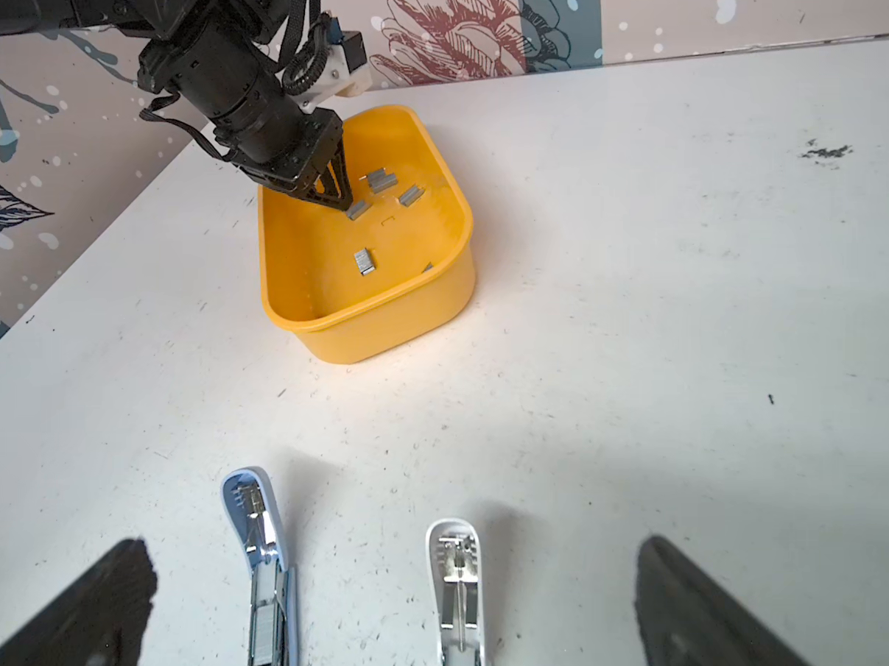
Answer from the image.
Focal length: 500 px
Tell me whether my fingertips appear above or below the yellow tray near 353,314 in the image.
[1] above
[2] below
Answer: [2]
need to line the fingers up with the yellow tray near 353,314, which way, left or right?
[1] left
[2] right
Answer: [1]
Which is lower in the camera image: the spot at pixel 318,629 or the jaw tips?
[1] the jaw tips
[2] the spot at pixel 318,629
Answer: [2]
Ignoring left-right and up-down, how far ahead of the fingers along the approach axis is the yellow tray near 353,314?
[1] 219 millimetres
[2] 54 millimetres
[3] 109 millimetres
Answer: [1]
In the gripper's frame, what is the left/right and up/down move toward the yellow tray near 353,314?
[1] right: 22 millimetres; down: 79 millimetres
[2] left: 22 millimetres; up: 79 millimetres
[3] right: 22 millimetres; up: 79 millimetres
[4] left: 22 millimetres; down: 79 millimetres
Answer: [4]
